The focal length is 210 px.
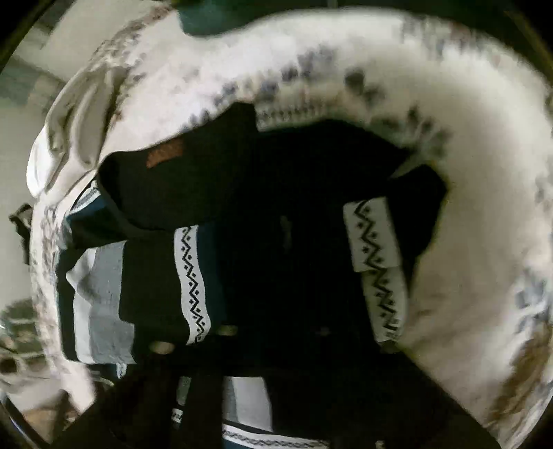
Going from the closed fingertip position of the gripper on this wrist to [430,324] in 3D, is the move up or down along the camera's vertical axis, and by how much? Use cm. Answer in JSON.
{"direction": "down", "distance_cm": 2.6}

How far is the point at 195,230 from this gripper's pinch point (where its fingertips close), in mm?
94

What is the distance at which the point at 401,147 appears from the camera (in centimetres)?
12.9

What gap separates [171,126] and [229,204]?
14.3 centimetres

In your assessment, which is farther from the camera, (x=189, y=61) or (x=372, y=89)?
(x=189, y=61)

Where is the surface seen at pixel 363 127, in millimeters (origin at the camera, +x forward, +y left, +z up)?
(138, -61, 78)

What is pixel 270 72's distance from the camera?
0.558ft

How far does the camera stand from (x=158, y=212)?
0.611 ft

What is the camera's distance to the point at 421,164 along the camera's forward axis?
0.411 feet

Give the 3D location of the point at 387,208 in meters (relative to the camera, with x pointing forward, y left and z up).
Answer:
(0.135, -0.073, 0.016)

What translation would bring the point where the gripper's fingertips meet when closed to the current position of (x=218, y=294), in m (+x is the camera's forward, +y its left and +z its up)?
(0.026, 0.050, -0.011)

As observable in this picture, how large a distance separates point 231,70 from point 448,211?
10.02 inches

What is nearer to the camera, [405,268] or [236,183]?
[405,268]

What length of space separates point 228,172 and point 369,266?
13.2cm

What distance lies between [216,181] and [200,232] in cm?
4.5

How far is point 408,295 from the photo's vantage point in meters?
0.121

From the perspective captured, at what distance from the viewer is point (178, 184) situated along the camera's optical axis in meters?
0.182

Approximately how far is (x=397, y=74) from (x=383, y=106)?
0.154 ft

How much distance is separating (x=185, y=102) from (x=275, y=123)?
0.136 m

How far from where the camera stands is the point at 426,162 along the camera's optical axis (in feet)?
0.399

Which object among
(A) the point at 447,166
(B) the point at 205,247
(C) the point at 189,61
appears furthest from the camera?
(C) the point at 189,61

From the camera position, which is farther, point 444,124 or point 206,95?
point 206,95

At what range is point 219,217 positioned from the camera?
0.167 meters

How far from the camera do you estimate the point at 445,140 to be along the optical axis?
116 millimetres

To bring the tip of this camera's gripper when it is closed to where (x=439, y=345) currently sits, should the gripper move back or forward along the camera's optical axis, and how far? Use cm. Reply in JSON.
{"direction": "back", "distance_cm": 2.5}

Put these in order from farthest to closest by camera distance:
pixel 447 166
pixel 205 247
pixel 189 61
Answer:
pixel 189 61 > pixel 205 247 > pixel 447 166

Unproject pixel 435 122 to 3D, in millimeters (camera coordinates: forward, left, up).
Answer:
(119, -120, 86)
